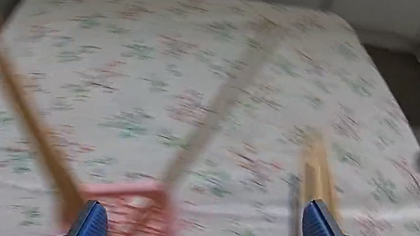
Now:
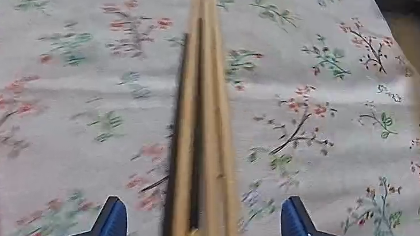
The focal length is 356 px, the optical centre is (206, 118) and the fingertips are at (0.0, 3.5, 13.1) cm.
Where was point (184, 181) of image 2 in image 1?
out of view
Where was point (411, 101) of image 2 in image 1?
out of view
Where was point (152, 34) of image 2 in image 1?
[269, 174]
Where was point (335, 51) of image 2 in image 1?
[389, 183]
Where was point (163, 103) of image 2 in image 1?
[282, 225]
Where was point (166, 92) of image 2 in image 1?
[283, 217]
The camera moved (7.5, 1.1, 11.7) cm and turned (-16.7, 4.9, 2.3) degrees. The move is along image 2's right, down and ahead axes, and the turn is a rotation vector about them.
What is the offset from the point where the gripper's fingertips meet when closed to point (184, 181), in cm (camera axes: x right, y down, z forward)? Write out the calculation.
In image 1: out of view, so can't triangulate
Estimated depth: about 20.7 cm
Right of the camera = (x - centre x) * depth / focal length = (184 - 206) * 20.7 / 356 = -1.3 cm
Down from the camera = (y - centre y) * depth / focal length = (181 - 118) * 20.7 / 356 = 3.7 cm
From the fingertips = (right, down, depth) - fingertips = (-1.3, 3.7, 20.7) - (0.0, 3.5, 13.1) = (-1.3, 0.2, 7.6) cm
Between the fingers? no
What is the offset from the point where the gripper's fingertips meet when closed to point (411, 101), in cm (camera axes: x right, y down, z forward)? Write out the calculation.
In image 1: out of view, so can't triangulate
Estimated depth: about 27.0 cm
Right of the camera: about 17.7 cm
Down from the camera: about -1.5 cm
From the fingertips = (right, down, depth) - fingertips = (17.7, -1.5, 27.0) - (0.0, 3.5, 13.1) = (17.7, -5.0, 13.9) cm
Between the fingers? no
